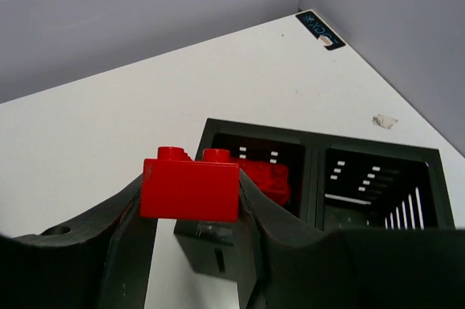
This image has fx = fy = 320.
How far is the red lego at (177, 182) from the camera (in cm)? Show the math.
Actual span ≈ 3.2 cm
Edges: (142, 181), (238, 186)
Apparent span = √((238 − 142)² + (186 − 181)²) = 96 px
Depth = focal length × actual span / apparent span = 320 × 3.2 / 96 = 10.7 cm
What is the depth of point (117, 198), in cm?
10.4
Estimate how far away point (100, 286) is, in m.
0.064
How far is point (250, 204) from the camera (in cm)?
9.9
